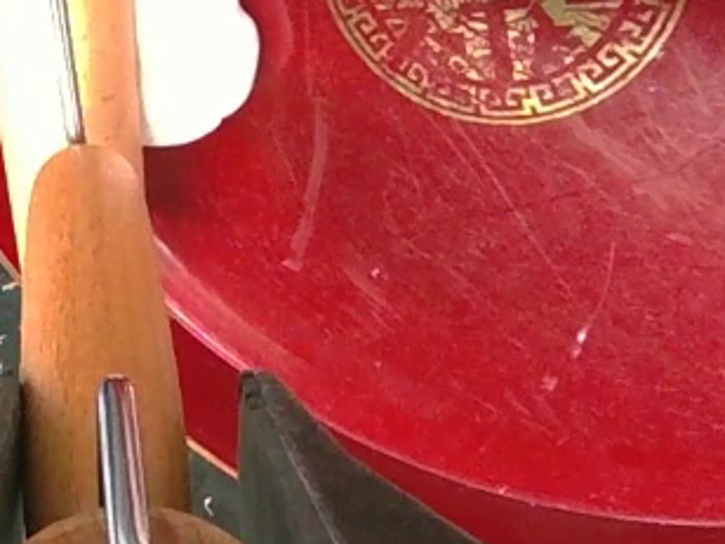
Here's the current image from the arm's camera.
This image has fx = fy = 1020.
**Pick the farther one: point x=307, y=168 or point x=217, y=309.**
Point x=217, y=309.

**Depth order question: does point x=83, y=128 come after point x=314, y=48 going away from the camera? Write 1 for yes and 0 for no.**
0

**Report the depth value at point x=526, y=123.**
21 cm.

